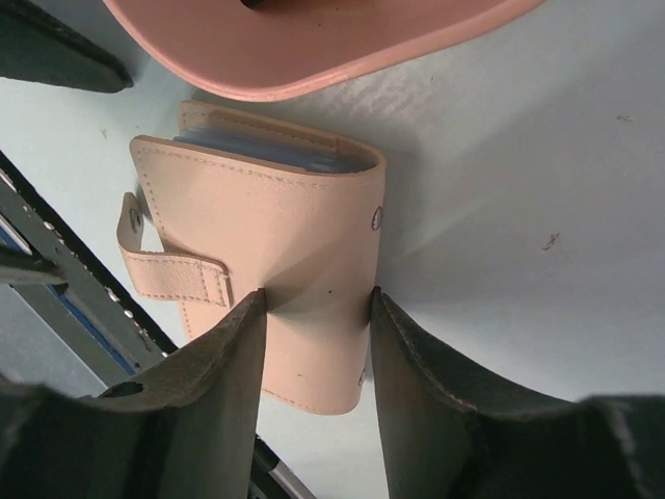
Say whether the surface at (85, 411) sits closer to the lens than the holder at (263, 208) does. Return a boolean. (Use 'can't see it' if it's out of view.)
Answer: True
